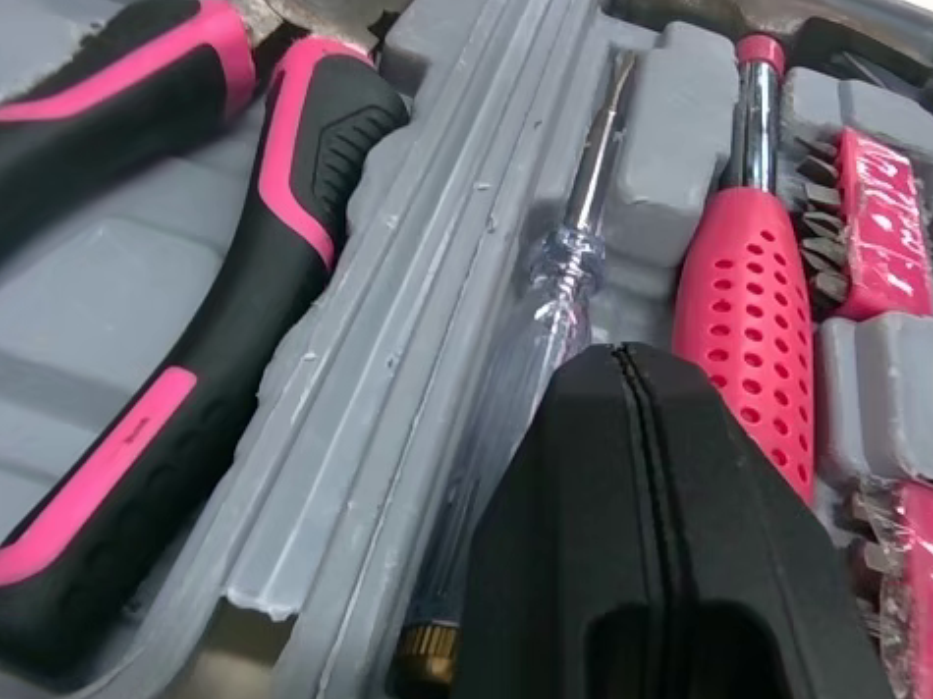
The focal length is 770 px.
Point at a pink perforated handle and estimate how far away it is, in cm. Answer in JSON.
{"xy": [741, 322], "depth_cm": 12.3}
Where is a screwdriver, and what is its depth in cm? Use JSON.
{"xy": [545, 332], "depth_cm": 11.5}
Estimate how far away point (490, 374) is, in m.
0.110
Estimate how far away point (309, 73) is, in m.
0.128
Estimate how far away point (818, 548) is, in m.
0.063
